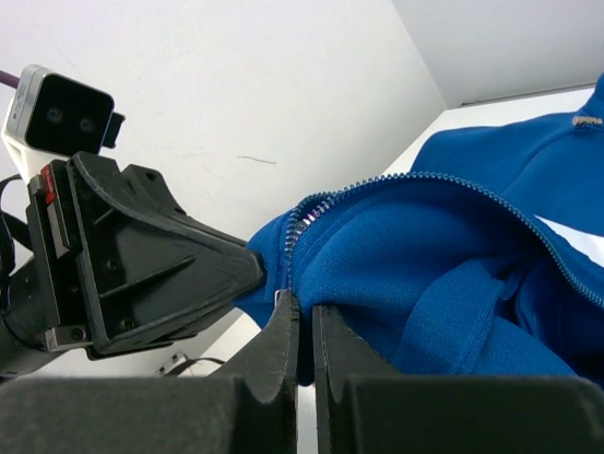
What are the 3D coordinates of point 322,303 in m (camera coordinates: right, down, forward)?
(0.006, 0.023, 0.130)

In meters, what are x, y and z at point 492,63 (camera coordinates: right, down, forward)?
(0.330, -0.284, 0.743)

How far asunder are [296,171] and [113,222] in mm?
620

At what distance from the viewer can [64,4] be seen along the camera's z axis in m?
0.617

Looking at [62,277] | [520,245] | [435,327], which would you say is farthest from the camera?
[62,277]

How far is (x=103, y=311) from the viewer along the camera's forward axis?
191 millimetres

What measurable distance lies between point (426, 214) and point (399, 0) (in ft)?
2.537

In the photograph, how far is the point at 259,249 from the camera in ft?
0.606

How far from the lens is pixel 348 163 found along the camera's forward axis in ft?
2.795

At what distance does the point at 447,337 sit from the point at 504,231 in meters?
0.056

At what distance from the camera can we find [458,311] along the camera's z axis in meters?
0.135

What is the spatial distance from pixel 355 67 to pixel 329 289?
0.756 meters

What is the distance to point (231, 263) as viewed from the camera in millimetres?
184

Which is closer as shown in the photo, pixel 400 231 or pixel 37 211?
pixel 400 231

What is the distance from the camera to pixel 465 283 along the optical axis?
0.143 metres

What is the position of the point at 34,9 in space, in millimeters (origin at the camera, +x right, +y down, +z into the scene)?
(-373, -303, 604)

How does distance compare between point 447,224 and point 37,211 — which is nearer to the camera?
point 447,224

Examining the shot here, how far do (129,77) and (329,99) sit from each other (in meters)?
0.345

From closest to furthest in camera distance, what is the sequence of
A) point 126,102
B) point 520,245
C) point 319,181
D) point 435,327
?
point 435,327 → point 520,245 → point 126,102 → point 319,181

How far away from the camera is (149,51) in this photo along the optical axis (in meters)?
0.677

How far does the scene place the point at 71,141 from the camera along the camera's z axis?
24.2 cm

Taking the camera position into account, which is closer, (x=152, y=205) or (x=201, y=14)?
(x=152, y=205)
